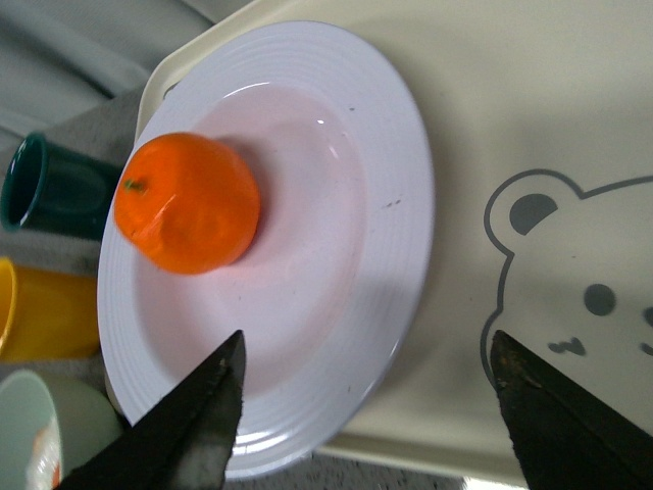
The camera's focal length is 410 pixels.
What is the depth gap between the gripper fingertips and the dark green mug located at <57, 189>, along the approach direction only (millimetres)? Digits only. 178
Where does the dark green mug located at <57, 189> sit, left or right, with respect to the gripper? left
